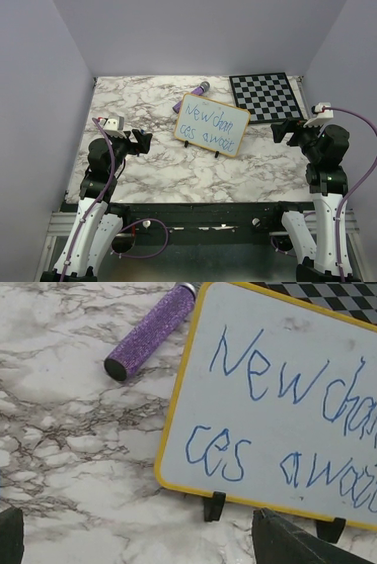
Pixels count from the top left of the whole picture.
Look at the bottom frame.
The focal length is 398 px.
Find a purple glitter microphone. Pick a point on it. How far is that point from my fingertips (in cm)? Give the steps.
Where the fingertips would meet: at (138, 516), depth: about 14.9 cm
Purple glitter microphone: at (151, 333), depth: about 50.3 cm
Ahead = object depth - fingertip depth = 50.3 - 14.9 = 35.4 cm
Right of the fingertips: about 0.1 cm
Down from the fingertips: about -18.9 cm
Distance = sqrt(ahead^2 + right^2 + down^2) = sqrt(35.4^2 + 0.1^2 + (-18.9)^2) = 40.1 cm
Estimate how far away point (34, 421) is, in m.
0.43
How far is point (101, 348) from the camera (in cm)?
51.1
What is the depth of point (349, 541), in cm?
46.9
